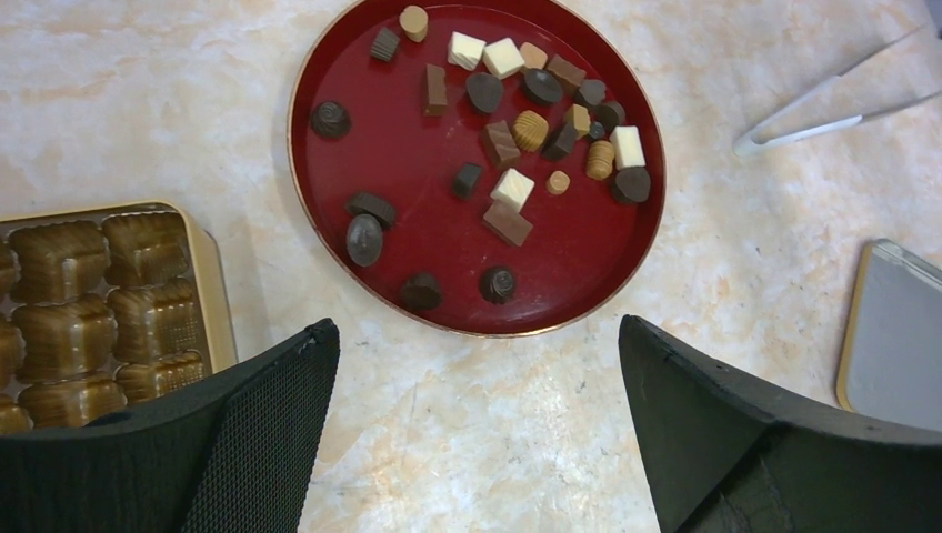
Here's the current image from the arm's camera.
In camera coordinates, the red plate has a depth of 37.6 centimetres.
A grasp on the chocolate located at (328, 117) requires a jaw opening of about 2.9 centimetres.
